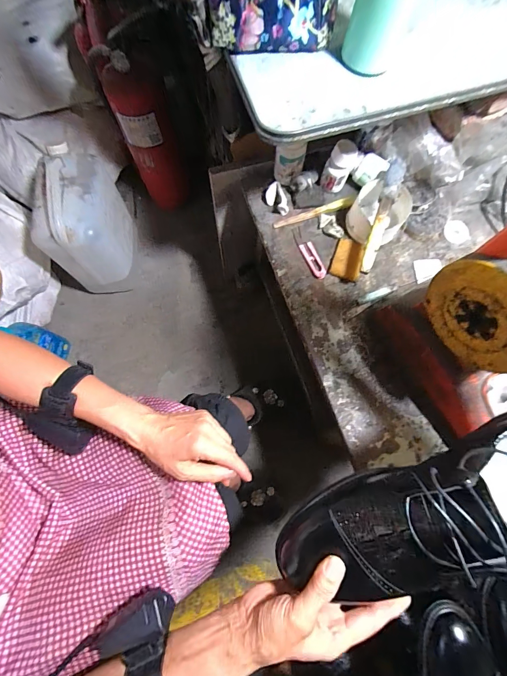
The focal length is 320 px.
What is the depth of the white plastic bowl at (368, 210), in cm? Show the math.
Opposite edges: (383, 180), (350, 237)
Real size ≈ 11.0 cm
Apparent size = √((383 - 350)² + (237 - 180)²) = 66 px
Depth = focal length × real size / apparent size = 320 × 11.0 / 66 = 53.3 cm
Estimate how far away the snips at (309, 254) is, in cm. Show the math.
Opposite edges: (294, 229), (320, 279)
Real size ≈ 9.7 cm
Apparent size = √((320 - 294)² + (279 - 229)²) = 56 px
Depth = focal length × real size / apparent size = 320 × 9.7 / 56 = 55.4 cm
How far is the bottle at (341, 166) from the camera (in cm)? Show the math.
Opposite edges: (352, 141), (327, 192)
Real size ≈ 9.8 cm
Apparent size = √((352 - 327)² + (192 - 141)²) = 57 px
Depth = focal length × real size / apparent size = 320 × 9.8 / 57 = 55.0 cm
